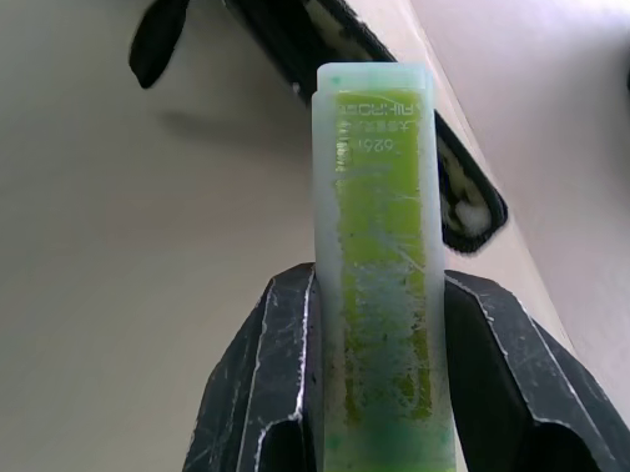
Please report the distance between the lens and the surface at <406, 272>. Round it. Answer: 0.09 metres
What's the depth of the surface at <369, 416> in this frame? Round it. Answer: 0.08 metres
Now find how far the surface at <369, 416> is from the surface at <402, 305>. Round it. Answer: 0.02 metres
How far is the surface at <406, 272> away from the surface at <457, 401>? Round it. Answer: 0.02 metres
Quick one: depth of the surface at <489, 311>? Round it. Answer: 0.08 metres
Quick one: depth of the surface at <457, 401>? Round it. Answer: 0.08 metres
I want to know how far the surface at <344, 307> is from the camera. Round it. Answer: 0.09 metres
